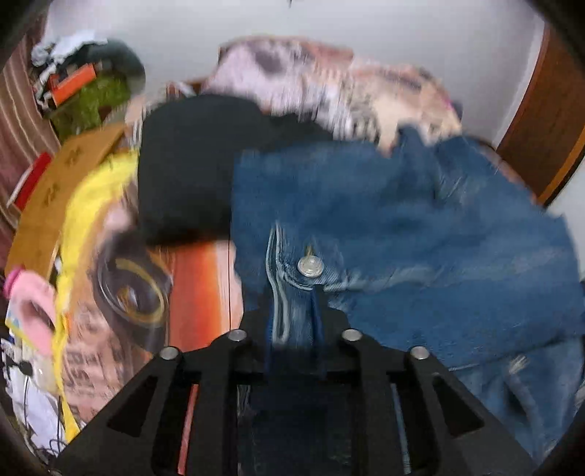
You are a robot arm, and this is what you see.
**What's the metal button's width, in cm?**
1.7 cm.

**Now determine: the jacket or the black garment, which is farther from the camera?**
The black garment.

